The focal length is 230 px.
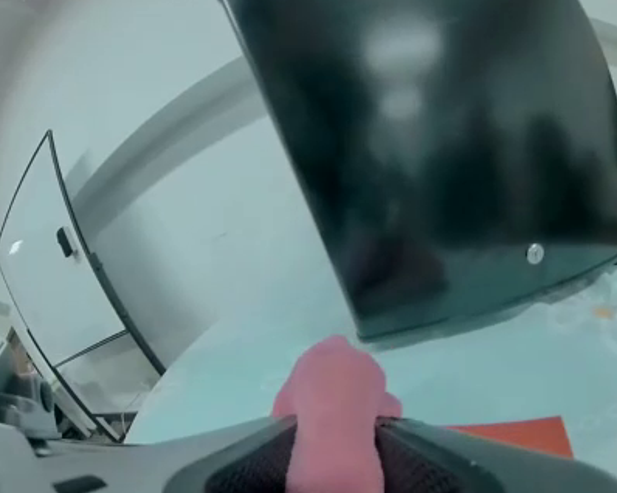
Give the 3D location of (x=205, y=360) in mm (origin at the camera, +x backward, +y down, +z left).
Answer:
(-429, 225, 220)

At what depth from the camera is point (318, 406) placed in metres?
0.09

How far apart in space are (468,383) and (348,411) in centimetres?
15.5

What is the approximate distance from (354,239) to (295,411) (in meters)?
0.16

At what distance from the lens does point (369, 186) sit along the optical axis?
20.8 cm

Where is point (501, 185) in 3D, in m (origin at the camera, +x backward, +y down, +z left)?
(-0.179, -0.066, -0.175)

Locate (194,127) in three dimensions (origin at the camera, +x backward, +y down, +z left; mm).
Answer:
(-875, -475, 444)

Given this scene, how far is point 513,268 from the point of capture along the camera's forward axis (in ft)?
0.62

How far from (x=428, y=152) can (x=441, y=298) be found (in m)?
0.14

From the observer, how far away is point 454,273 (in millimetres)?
204

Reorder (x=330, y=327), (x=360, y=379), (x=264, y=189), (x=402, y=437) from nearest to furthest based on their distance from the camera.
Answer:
(x=402, y=437) → (x=360, y=379) → (x=330, y=327) → (x=264, y=189)

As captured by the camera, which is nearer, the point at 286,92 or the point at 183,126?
the point at 286,92

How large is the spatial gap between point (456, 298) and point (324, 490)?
0.21 meters

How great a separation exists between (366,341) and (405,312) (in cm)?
5.9

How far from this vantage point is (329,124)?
0.20 meters

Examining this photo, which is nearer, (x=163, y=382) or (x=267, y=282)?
(x=163, y=382)

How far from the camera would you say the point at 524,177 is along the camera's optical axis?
17.1 centimetres

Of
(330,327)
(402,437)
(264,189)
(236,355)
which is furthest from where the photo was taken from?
(264,189)

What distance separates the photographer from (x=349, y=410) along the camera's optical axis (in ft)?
0.27

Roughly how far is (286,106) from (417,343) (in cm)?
28.3

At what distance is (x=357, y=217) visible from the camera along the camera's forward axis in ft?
0.71

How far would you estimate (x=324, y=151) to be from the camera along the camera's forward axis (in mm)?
211
